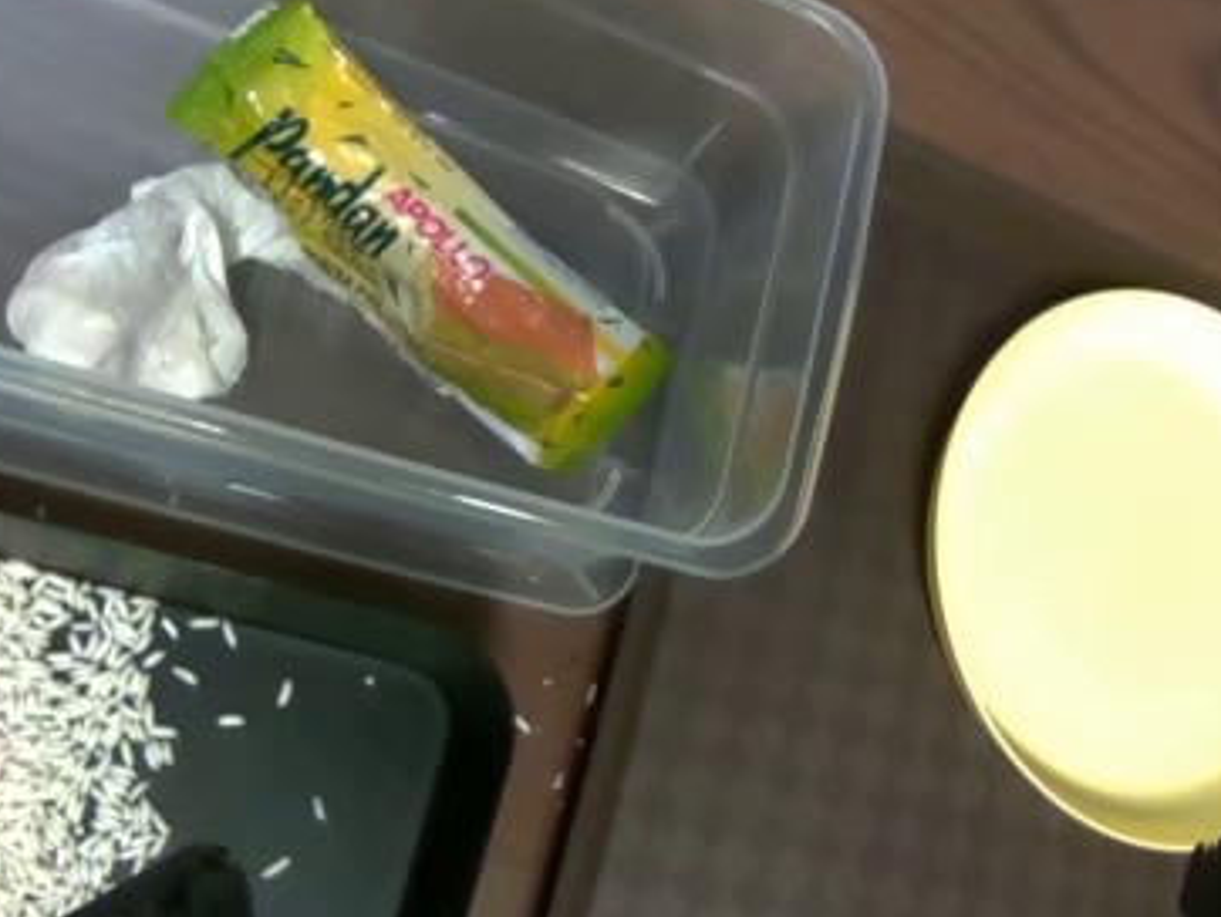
**Question:** Which border of the frame, left or right, lies nearest the white tissue at column 123, row 311?
**Answer:** Left.

**Question:** If a spotlight sweeping sideways lit the white tissue at column 123, row 311 first and then the snack wrapper at column 490, row 318, which way was it moving, right or left?
**Answer:** Right.

**Question:** Rotate the picture 90 degrees anticlockwise: which edge, bottom or top, is the black tray at column 386, row 743 now closer to?
**Answer:** Bottom.

**Question:** Suppose a toy car drives from the black tray at column 386, row 743 straight to the photo's left side. Does it have to cross the middle of the photo?
**Answer:** No.

